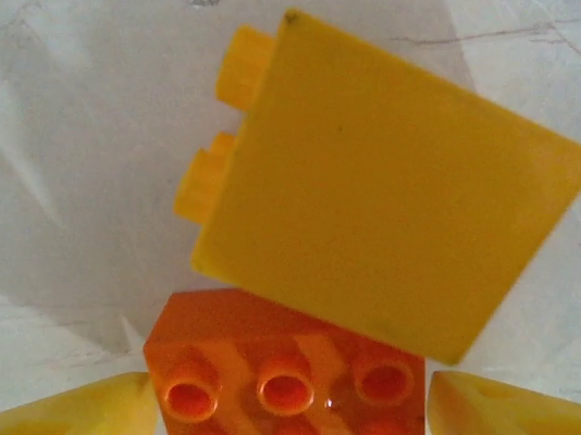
the spot at pixel (271, 408) distance to camera (centimetres): 7
the spot at pixel (461, 52) z distance from camera (centimetres): 7
the spot at pixel (468, 397) range from camera (centimetres): 7
distance camera to the spot at pixel (40, 286) (centimetres): 9
dist the spot at pixel (37, 424) to the spot at pixel (10, 260) (centimetres): 4
range to the spot at pixel (37, 424) (centimetres): 7
sensor-to-spot at pixel (10, 260) distance (centimetres): 9
